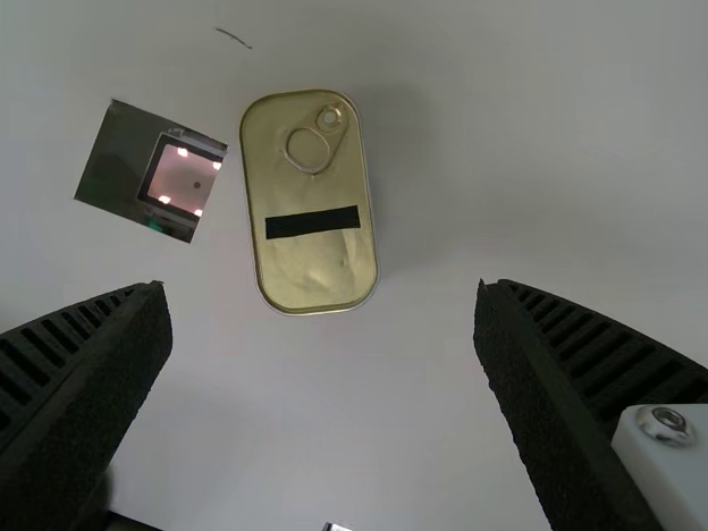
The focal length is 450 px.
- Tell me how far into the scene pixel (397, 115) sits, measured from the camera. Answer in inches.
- Maybe 9.7 in.
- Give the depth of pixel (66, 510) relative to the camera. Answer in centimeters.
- The depth is 7.0 cm.
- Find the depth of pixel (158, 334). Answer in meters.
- It's roughly 0.109 m from the lens.
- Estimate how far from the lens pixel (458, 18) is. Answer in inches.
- I'd say 9.6 in.
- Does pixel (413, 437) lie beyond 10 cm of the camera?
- Yes.
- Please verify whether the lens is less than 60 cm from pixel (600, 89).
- Yes.
